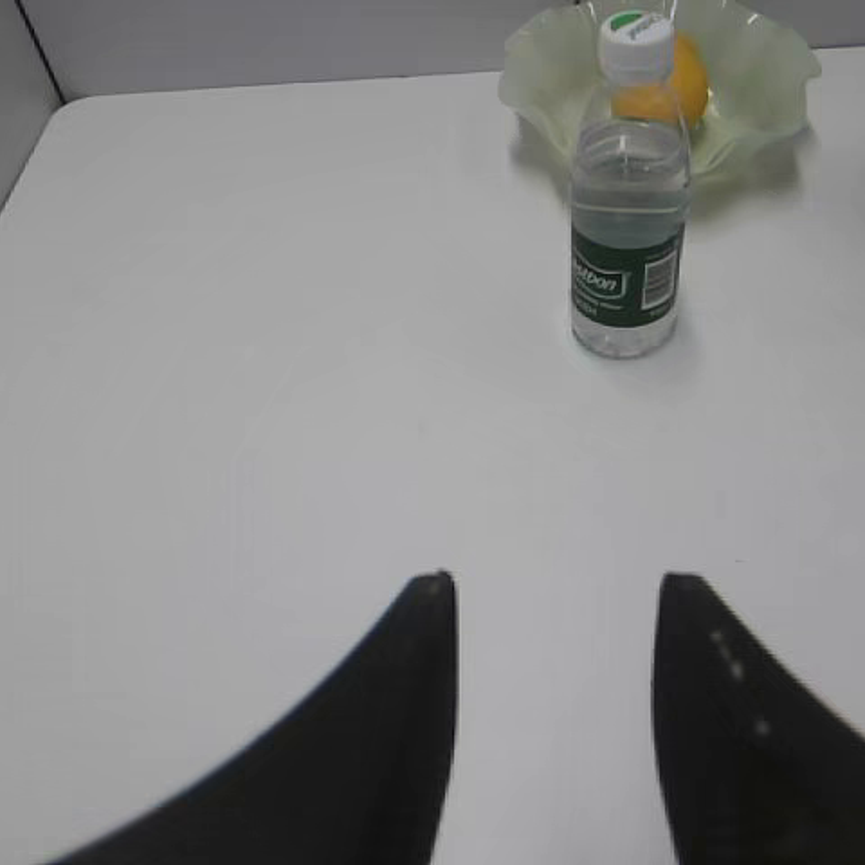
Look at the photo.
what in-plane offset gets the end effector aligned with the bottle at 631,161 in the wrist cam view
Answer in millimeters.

right: 40 millimeters; up: 33 millimeters

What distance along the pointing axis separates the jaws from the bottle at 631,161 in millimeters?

316 millimeters

